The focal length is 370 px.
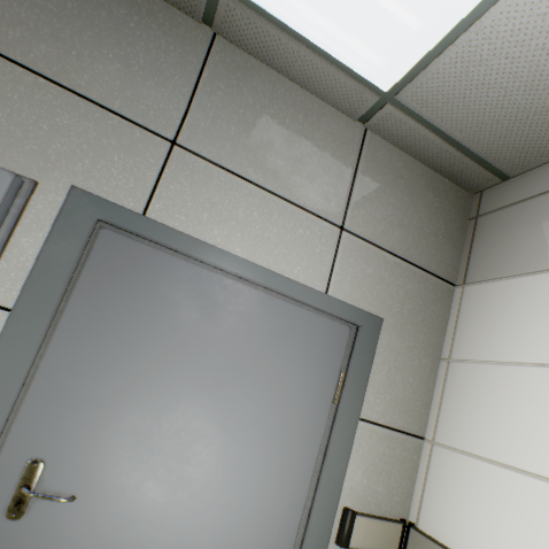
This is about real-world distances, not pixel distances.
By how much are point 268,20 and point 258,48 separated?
0.17 m

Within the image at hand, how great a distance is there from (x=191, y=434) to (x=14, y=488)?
2.25 feet

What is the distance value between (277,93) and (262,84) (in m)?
0.09

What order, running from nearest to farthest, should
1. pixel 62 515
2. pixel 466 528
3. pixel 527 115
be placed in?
pixel 62 515
pixel 466 528
pixel 527 115

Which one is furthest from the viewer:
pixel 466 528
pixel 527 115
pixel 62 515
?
pixel 527 115

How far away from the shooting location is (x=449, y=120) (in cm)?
210

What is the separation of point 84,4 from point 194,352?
5.61ft

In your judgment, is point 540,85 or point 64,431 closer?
point 64,431

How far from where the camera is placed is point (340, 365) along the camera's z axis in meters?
1.98

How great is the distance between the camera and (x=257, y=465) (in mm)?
1725

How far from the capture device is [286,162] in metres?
2.10

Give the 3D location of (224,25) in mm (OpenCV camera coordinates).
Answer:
(-257, -1272, 2011)

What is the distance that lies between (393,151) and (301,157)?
0.67 m

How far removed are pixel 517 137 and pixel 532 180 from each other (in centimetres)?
32

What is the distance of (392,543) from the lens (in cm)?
187

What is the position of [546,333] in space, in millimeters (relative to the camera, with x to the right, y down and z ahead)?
(1324, 294, 1760)

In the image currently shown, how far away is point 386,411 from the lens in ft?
6.78

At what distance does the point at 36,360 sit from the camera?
149cm

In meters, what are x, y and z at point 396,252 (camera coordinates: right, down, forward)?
(0.76, -0.13, 2.29)

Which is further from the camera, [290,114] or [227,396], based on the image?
[290,114]

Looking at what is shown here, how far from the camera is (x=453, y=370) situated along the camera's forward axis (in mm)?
2156

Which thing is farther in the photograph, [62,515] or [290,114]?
[290,114]

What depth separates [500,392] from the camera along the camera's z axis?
1838mm
